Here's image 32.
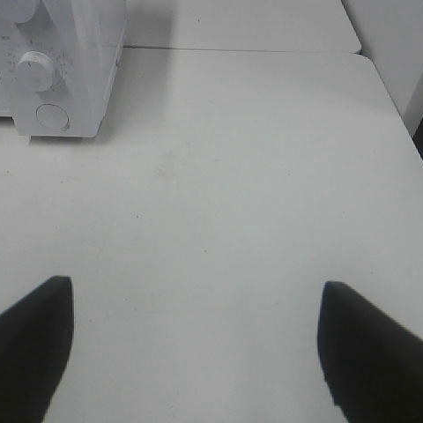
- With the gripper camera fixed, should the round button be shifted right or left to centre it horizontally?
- right
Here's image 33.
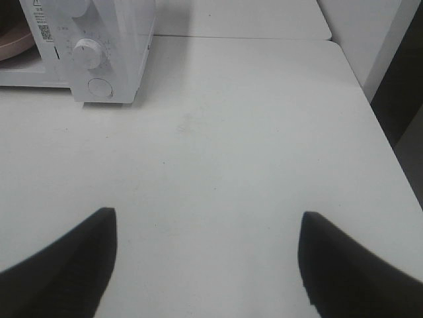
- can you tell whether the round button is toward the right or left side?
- left
